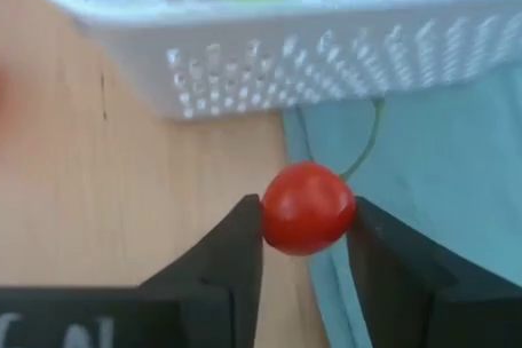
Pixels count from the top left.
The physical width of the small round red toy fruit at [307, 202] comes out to 2.5 cm.
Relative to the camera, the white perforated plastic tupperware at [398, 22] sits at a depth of 10.7 cm.
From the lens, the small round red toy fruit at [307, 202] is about 9.2 cm away.
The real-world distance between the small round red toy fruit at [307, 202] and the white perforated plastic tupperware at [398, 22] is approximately 5.9 cm.
